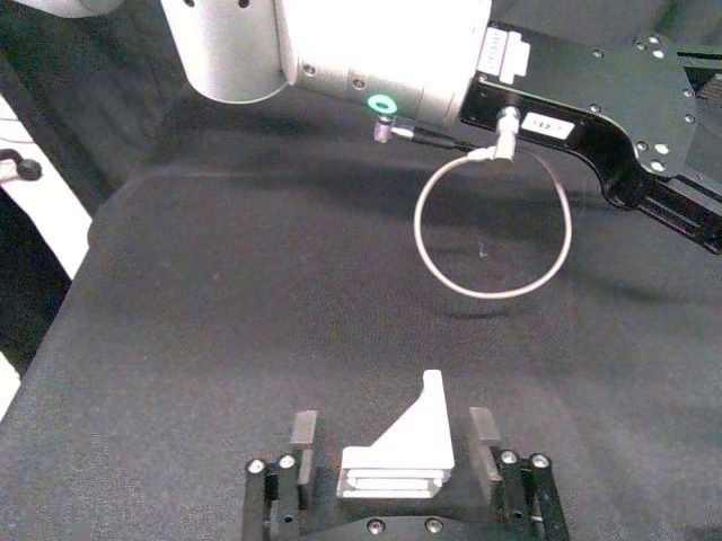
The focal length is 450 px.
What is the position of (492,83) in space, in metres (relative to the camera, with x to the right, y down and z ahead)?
(0.054, -0.077, 0.181)

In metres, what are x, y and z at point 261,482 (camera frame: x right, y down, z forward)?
(-0.029, 0.061, 0.127)

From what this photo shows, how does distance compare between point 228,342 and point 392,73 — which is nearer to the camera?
point 392,73

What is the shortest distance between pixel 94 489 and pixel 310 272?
146mm

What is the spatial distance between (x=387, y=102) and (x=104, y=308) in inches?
7.03

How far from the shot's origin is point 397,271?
10.68 inches

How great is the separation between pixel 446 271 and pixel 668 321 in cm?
13.3

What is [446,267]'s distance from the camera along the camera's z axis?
27.7 cm

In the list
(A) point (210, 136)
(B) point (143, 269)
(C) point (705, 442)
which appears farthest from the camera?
(A) point (210, 136)

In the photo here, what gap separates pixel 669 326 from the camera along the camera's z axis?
25.6 cm

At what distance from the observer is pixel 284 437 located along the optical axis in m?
0.192

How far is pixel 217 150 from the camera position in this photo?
1.143 feet

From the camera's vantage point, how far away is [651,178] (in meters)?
0.175

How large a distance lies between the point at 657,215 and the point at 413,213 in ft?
0.507

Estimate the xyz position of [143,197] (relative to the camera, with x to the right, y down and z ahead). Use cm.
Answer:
(-14.7, -5.0, 29.9)

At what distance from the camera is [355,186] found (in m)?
0.331

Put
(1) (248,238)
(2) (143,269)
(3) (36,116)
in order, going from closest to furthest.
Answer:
(2) (143,269)
(1) (248,238)
(3) (36,116)

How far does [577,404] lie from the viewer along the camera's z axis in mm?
215

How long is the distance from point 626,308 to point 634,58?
5.54 inches

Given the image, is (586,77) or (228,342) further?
(228,342)

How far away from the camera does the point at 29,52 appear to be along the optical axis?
655 millimetres

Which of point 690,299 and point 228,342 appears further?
point 690,299

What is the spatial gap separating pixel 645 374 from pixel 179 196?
0.302m
